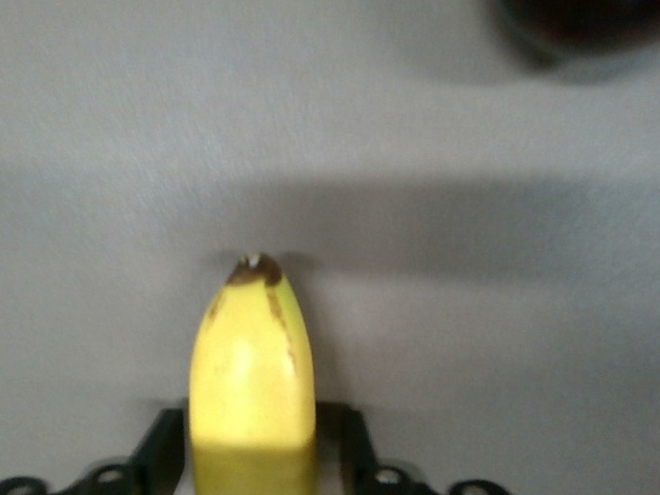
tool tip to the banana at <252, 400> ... 0.047 m.
